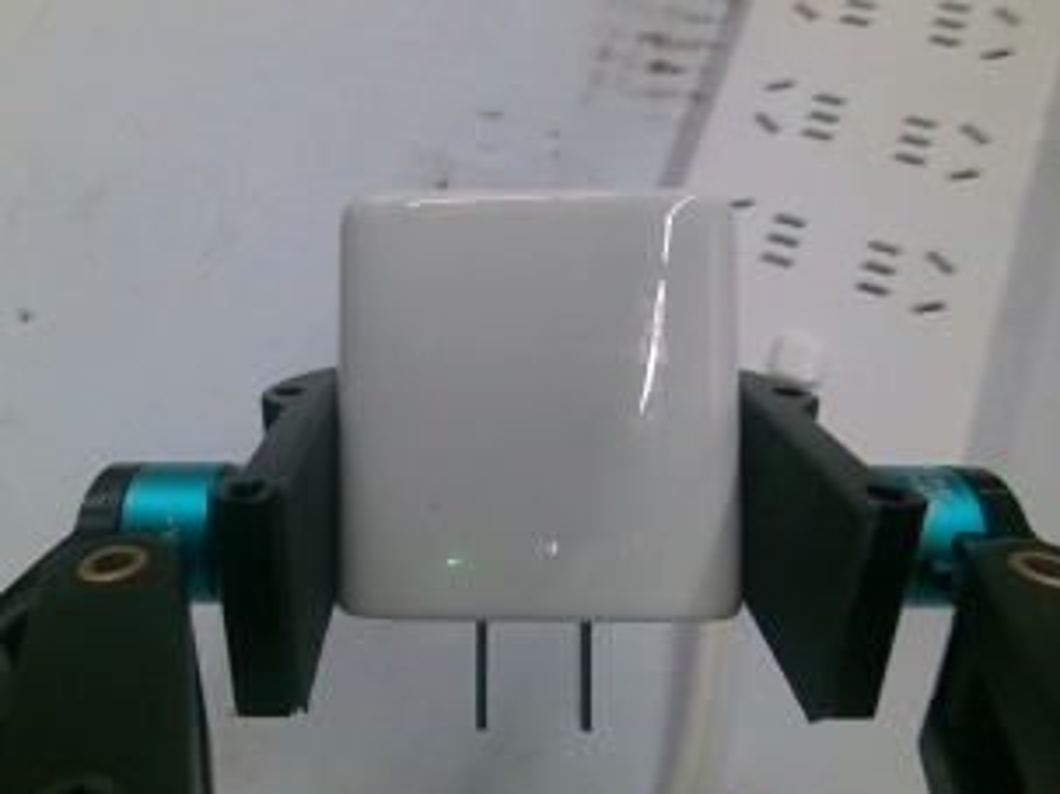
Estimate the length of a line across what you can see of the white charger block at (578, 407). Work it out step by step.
Actual size ≈ 4.8 cm
Endpoints: (341, 407), (736, 407)
Size in pixels = 736 - 341 = 395 px
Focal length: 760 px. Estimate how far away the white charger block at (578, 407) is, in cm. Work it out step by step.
Depth = focal length × actual size / size in pixels = 760 × 4.8 / 395 = 9.2 cm
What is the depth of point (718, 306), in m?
0.091
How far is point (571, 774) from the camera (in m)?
0.194
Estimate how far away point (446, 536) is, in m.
0.091
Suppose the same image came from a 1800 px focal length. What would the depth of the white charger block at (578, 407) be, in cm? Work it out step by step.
Depth = focal length × actual size / size in pixels = 1800 × 4.8 / 395 = 21.9 cm
